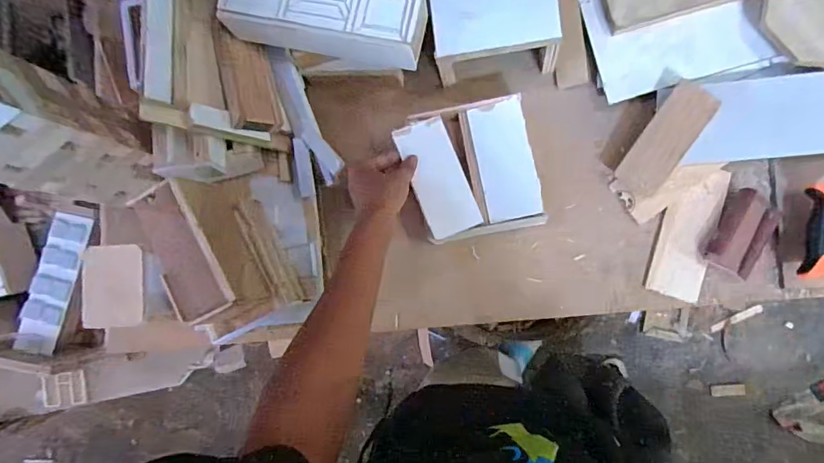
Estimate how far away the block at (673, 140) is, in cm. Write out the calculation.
Opposite edges: (704, 87), (628, 194)
Actual size ≈ 17.2 cm
Size in pixels = √((704 - 628)² + (194 - 87)²) = 131 px
Focal length ≈ 480 px
Distance = focal length × actual size / size in pixels = 480 × 17.2 / 131 = 63.0 cm
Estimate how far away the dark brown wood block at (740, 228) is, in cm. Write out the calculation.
Opposite edges: (761, 193), (723, 270)
Actual size ≈ 11.3 cm
Size in pixels = √((761 - 723)² + (270 - 193)²) = 86 px
Distance = focal length × actual size / size in pixels = 480 × 11.3 / 86 = 63.1 cm
